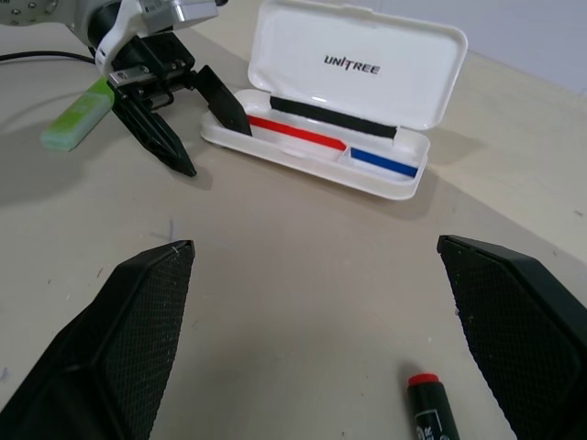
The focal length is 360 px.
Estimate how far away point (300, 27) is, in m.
0.338
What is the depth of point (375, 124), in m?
0.336
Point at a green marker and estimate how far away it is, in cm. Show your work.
Location: (61, 137)
Edge pixels: (69, 107), (91, 130)
Span in the image = √((91 - 69)² + (130 - 107)²) = 32 px
True span ≈ 2.7 cm
Depth = focal length × true span / span in the image = 360 × 2.7 / 32 = 30.4 cm
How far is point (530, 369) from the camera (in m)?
0.065
